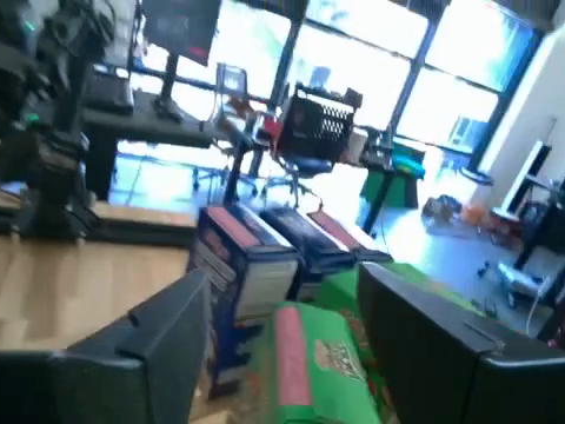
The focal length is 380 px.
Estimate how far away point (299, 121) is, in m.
2.422
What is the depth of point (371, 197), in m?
4.245
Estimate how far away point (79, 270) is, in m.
0.639
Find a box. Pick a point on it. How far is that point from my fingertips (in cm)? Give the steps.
Where the fingertips would meet: at (290, 277), depth ≈ 10.9 cm
Box: at (244, 257), depth ≈ 23.1 cm
Ahead = object depth - fingertip depth = 23.1 - 10.9 = 12.2 cm
Right of the fingertips ≈ -1.6 cm
Down from the fingertips ≈ 0.8 cm
Straight-line distance = √(ahead² + right² + down²) = √(12.2² + (-1.6)² + 0.8²) = 12.3 cm
